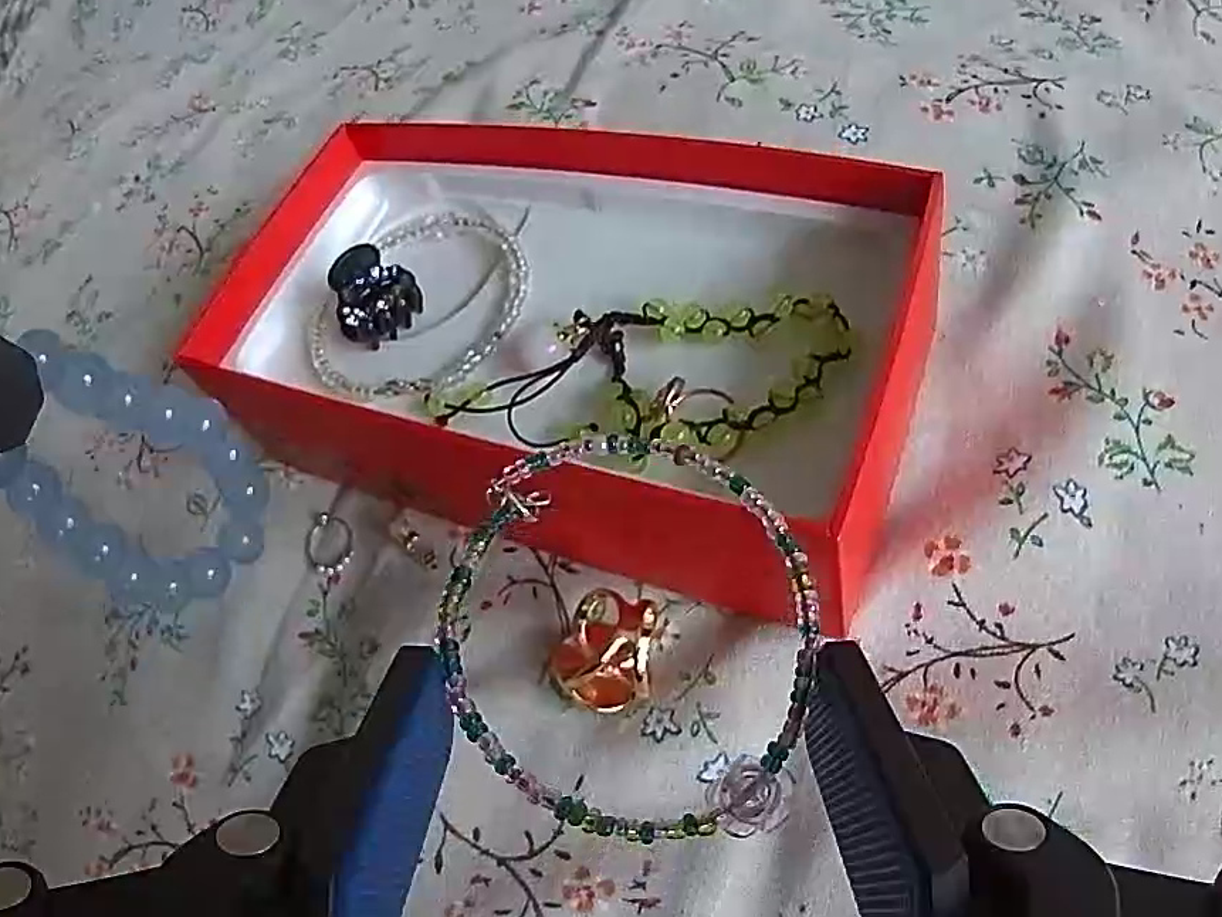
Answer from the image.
Input: I'm curious how wide the gold clip at column 608, row 652 is.
A. 2.8 inches
B. 1.8 inches
C. 0.8 inches
D. 1.2 inches
Output: C
Input: How far away does the gold clip at column 608, row 652 sit from the point where this was shot?
A. 7.6 inches
B. 2.0 inches
C. 3.9 inches
Output: A
Input: Where along the depth axis is the red box at column 629, row 144, counting from the camera?
A. 8.4 inches
B. 1.9 inches
C. 0.9 inches
D. 3.9 inches
Output: A
